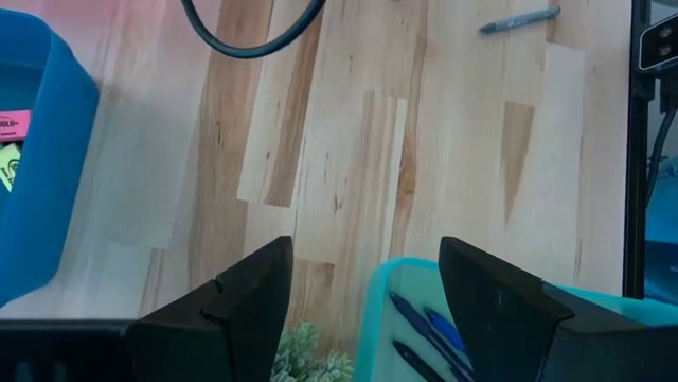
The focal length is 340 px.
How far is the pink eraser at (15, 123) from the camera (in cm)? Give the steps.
True span ≈ 2.1 cm
Opposite edges: (15, 111), (15, 140)
Span in pixels = 140 − 111 = 29 px
Distance from the camera = focal length × true span / span in pixels = 340 × 2.1 / 29 = 24.6 cm
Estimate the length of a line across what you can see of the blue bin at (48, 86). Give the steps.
True span ≈ 17.3 cm
Opposite edges: (49, 28), (49, 280)
Span in pixels = 280 − 28 = 252 px
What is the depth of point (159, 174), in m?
0.273
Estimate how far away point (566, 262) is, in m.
0.315
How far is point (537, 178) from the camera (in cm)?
32.1
